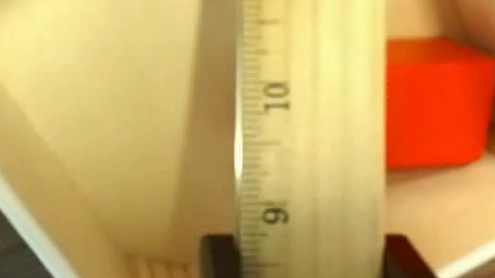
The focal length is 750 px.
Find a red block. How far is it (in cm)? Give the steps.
Pixel: (440, 73)
Endpoints: (442, 38), (442, 165)
Apparent size = 165 − 38 = 127 px
Actual size ≈ 3.6 cm
Distance from the camera = focal length × actual size ÷ apparent size = 750 × 3.6 ÷ 127 = 21.3 cm
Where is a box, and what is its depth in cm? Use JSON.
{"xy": [38, 6], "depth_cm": 20.2}
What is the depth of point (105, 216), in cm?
23.2
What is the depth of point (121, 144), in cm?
22.3
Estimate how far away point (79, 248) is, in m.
0.189
